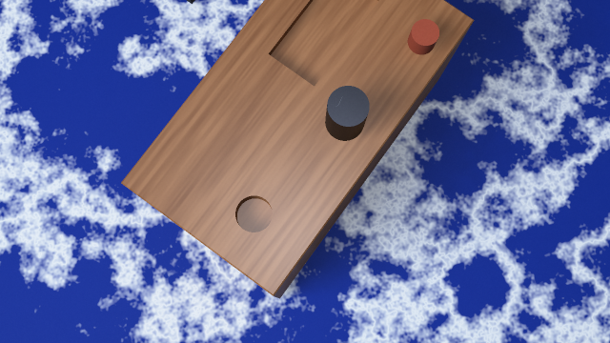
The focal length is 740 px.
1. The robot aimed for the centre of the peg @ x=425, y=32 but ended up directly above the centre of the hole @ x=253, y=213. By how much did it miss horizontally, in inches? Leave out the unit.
4
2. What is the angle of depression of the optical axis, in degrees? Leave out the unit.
80
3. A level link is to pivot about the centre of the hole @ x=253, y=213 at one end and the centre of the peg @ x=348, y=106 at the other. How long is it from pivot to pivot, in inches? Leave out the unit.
2
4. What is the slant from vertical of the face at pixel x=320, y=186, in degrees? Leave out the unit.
90
